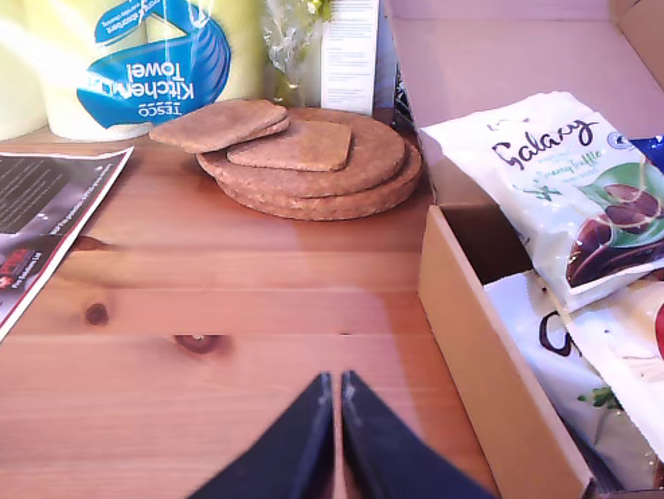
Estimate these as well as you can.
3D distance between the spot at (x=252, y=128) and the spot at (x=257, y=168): 4.5 centimeters
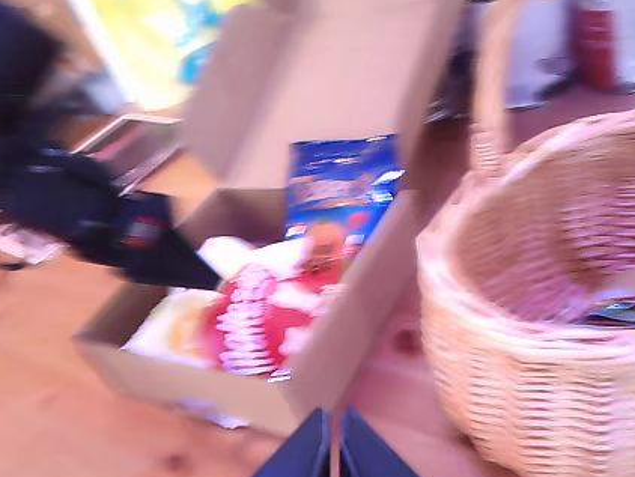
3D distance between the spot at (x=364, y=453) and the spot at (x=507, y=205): 33.5 centimeters
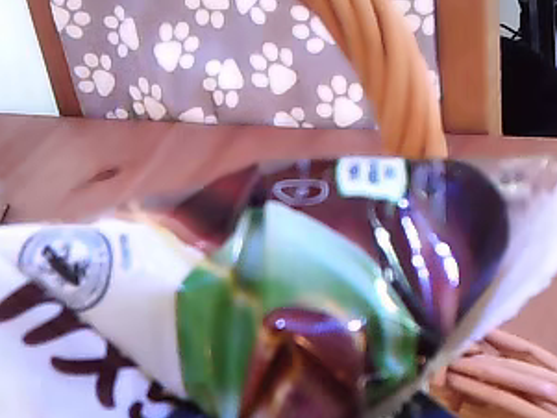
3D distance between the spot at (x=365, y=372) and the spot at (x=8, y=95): 62.4 centimeters
